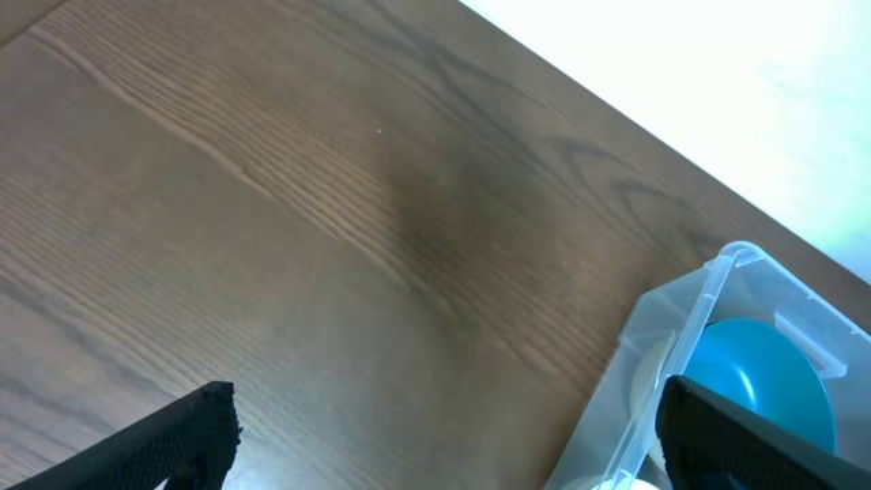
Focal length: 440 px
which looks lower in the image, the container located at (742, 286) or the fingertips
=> The fingertips
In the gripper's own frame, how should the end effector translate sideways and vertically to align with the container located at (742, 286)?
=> 0.283 m right / 0.141 m down
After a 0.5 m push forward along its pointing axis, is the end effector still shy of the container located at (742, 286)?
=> No
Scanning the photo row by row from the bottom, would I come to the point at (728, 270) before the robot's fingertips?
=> No
